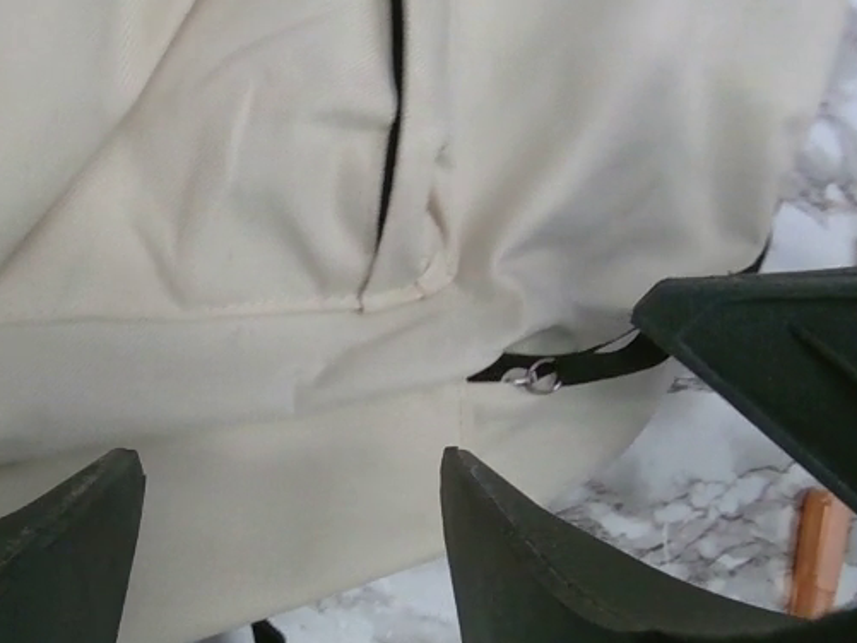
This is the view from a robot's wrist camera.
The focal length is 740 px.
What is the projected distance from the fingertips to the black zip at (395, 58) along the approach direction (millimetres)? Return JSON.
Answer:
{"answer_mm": 125}
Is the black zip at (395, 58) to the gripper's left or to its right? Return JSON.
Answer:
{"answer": "right"}
